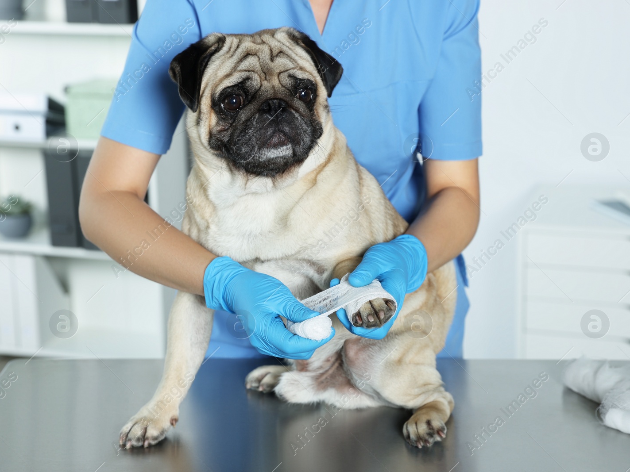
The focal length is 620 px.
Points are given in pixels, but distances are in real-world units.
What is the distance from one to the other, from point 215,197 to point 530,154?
95.2 inches

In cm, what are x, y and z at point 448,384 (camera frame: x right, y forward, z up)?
(36, 165, -40)

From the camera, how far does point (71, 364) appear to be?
1.82 metres

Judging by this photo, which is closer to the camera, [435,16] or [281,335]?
[281,335]

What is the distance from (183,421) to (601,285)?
2162 mm

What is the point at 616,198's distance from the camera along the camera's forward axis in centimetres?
310

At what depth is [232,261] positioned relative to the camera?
4.71 ft

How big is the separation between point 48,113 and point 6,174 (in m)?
0.88

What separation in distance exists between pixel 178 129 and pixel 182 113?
168cm

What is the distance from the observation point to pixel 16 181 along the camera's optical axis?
3954 millimetres

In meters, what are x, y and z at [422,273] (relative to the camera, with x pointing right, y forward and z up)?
(0.26, 1.52, -0.09)

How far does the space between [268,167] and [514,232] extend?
7.35ft

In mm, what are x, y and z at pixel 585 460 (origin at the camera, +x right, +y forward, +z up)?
(570, 1297, -474)

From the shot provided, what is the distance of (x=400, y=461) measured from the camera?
129cm

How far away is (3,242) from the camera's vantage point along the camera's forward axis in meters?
3.59

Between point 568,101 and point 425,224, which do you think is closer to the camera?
point 425,224

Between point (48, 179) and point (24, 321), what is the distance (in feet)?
3.14

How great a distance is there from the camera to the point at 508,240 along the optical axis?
3.51 meters

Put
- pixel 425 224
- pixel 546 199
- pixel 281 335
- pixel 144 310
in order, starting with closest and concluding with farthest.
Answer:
1. pixel 281 335
2. pixel 425 224
3. pixel 546 199
4. pixel 144 310

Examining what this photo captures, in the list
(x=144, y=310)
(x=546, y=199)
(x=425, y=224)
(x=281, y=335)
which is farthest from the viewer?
(x=144, y=310)

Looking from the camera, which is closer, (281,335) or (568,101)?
(281,335)

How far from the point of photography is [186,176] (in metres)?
3.45

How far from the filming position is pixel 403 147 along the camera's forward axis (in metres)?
1.79
